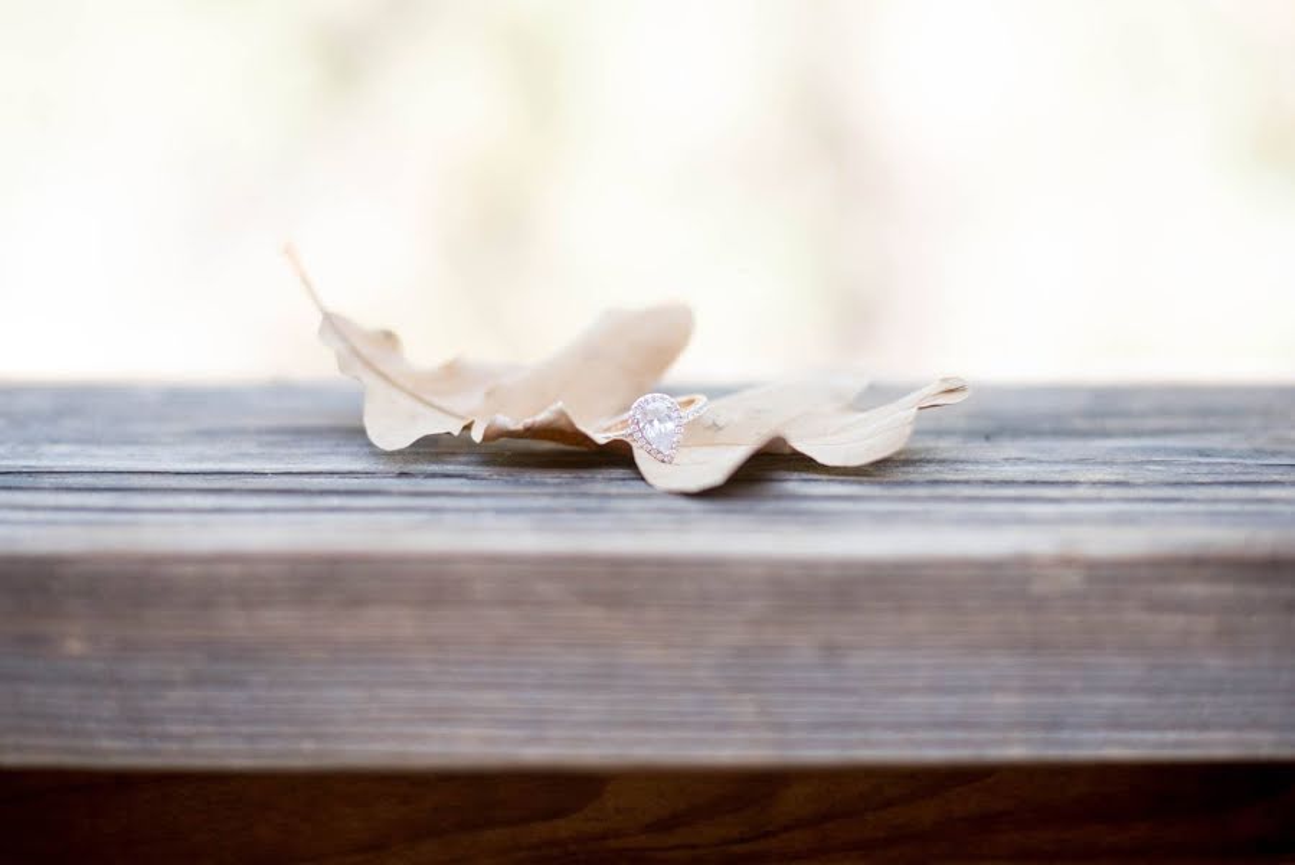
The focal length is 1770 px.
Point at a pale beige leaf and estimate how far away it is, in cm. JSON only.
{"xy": [611, 388], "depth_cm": 31.6}
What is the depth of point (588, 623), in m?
0.232
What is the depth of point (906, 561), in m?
0.233
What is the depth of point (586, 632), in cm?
23.2
